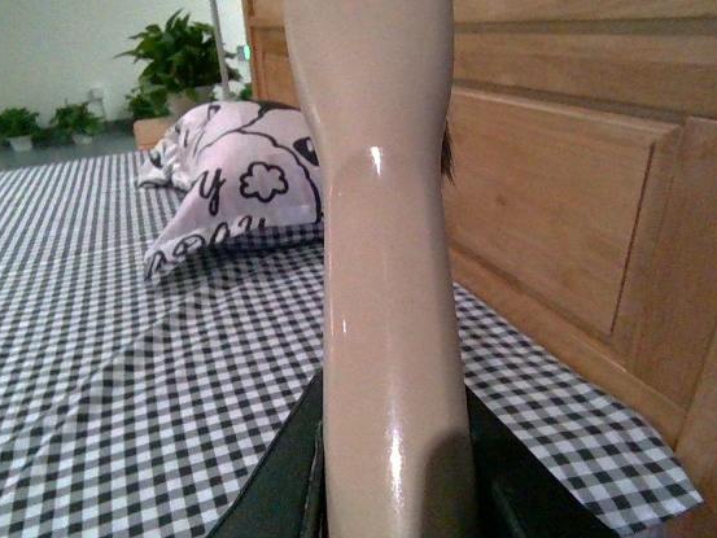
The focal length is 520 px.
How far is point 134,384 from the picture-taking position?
52.1cm

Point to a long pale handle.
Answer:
(374, 153)

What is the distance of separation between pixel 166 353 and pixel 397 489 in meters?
0.548

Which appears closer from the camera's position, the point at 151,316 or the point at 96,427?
the point at 96,427

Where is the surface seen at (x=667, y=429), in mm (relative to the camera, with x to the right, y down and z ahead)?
(253, 132, 427)

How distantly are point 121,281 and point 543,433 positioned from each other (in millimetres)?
589

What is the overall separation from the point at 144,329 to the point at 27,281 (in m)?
0.288

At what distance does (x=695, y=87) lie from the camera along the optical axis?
1.207ft

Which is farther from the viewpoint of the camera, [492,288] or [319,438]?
[492,288]

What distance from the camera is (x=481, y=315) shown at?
0.621 metres

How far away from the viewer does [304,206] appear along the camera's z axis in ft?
2.439

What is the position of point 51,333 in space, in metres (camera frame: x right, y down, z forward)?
(-0.376, 0.079, 0.614)

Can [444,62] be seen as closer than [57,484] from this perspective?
Yes

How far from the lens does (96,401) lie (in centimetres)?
49.1

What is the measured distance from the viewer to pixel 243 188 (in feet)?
2.344

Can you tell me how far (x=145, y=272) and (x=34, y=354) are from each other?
171 millimetres

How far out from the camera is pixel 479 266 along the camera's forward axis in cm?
64.3

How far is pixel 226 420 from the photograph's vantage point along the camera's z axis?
1.538 ft
